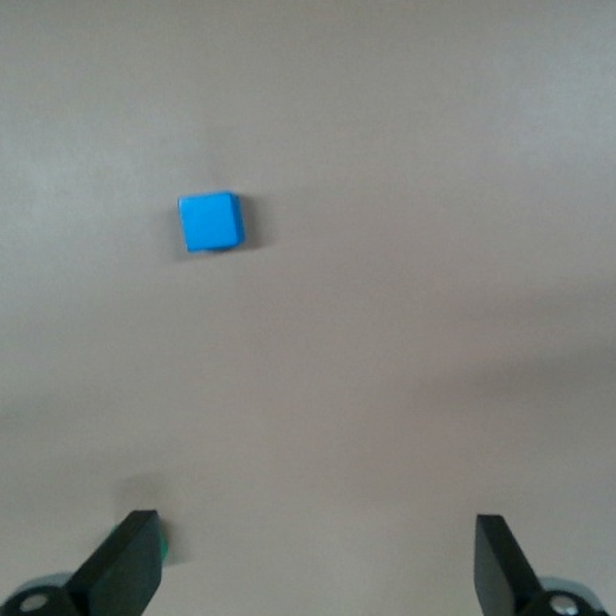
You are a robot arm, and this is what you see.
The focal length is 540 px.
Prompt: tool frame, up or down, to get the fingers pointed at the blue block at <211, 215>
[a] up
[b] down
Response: a

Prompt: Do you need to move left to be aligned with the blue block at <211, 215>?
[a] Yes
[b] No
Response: a

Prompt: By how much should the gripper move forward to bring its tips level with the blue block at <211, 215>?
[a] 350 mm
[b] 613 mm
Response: a

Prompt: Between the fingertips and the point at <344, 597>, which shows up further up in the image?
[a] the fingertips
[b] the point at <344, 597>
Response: a

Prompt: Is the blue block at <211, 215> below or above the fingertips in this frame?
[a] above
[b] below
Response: a

